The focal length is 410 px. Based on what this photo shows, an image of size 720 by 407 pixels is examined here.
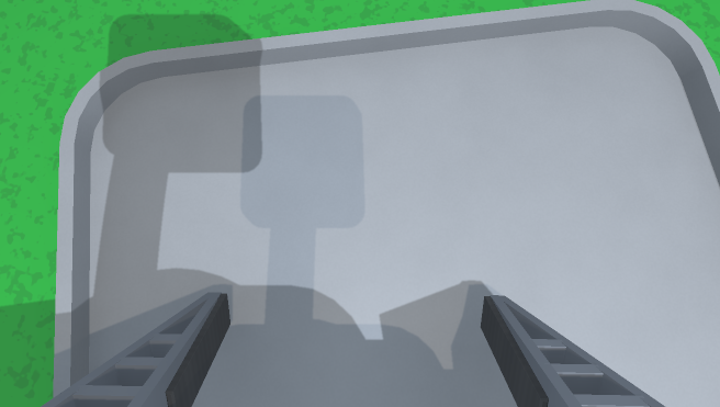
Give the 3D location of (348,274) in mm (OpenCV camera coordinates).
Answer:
(-4, 24, 137)

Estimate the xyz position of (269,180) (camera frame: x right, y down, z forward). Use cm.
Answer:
(-3.2, -0.8, 14.3)

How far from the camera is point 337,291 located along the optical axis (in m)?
0.135

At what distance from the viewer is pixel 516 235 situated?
0.143 m

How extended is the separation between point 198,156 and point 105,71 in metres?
0.043

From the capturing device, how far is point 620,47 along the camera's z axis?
0.163 metres

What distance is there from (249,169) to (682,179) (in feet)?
0.501

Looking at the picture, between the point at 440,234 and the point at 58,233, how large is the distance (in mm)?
124

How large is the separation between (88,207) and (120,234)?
15 millimetres

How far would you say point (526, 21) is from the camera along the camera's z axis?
0.154 m

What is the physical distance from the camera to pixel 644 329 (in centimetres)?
13.8

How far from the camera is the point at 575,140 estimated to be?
0.153 metres

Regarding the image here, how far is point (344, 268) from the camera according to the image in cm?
13.7

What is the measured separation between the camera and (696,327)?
0.139 meters

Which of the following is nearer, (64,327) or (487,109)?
(64,327)

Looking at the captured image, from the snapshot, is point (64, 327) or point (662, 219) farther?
point (662, 219)

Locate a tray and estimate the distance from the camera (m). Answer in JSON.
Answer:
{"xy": [423, 219], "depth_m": 0.143}
